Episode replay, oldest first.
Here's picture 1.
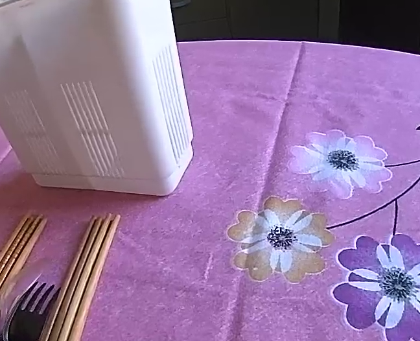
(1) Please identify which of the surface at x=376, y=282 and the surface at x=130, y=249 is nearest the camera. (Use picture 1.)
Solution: When the surface at x=376, y=282 and the surface at x=130, y=249 are compared by distance to the camera, the closer is the surface at x=376, y=282.
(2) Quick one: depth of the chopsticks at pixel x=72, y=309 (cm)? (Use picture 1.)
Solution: The distance from the camera to the chopsticks at pixel x=72, y=309 is 21.6 centimeters.
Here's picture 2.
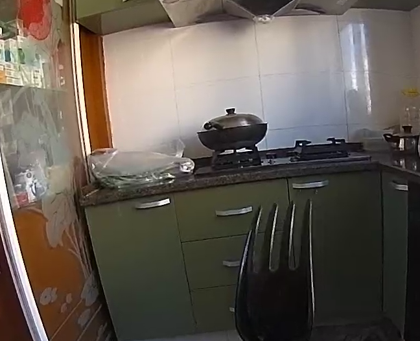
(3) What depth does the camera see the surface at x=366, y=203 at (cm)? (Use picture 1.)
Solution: The range from the camera to the surface at x=366, y=203 is 24.4 centimeters.
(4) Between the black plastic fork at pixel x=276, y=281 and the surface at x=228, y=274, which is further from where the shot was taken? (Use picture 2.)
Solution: Of the surface at x=228, y=274 and the black plastic fork at pixel x=276, y=281, the more distant from the viewpoint is the surface at x=228, y=274.
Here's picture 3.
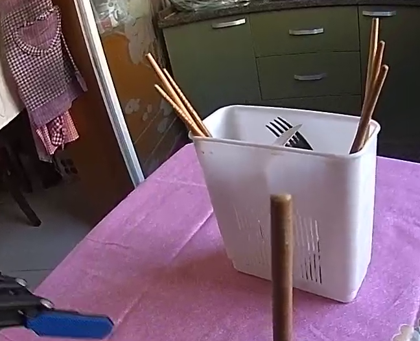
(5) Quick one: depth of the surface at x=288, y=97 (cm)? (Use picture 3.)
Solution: The distance from the camera to the surface at x=288, y=97 is 187.3 centimeters.
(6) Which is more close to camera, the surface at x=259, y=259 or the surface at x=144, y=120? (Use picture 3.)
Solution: Comparing the surface at x=259, y=259 and the surface at x=144, y=120, the smaller distance from the camera belongs to the surface at x=259, y=259.
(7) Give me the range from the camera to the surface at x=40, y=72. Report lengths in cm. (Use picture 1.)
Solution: Looking through the camera, the surface at x=40, y=72 is about 22.3 centimeters away.
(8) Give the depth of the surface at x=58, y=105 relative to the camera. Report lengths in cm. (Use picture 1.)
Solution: As far as I can tell, the surface at x=58, y=105 is 23.9 centimeters from the camera.
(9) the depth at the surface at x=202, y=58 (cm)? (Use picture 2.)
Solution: Along the camera's viewing axis, the surface at x=202, y=58 is 212.9 centimeters out.
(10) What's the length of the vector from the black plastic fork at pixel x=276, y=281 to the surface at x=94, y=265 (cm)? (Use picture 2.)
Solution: The surface at x=94, y=265 lies at a distance from the black plastic fork at pixel x=276, y=281 of about 178.5 centimeters.
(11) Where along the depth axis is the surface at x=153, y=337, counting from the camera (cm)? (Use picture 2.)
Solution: Along the camera's viewing axis, the surface at x=153, y=337 is 175.4 centimeters out.
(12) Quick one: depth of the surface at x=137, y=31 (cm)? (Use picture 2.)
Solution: The depth of the surface at x=137, y=31 is 213.1 centimeters.
